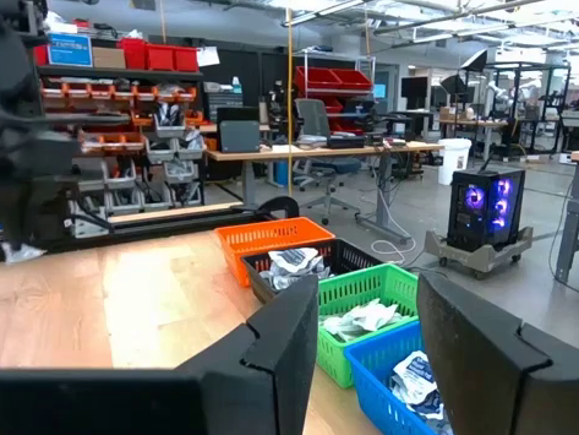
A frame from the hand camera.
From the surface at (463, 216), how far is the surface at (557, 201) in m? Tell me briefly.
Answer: 2.04 m
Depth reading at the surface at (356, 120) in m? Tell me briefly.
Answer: It's about 3.87 m away.
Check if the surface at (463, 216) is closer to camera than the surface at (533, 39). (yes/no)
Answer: yes
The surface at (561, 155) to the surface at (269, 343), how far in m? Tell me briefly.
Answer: 5.36 m or so.
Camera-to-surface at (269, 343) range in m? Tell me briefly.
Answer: 0.07 m, roughly.
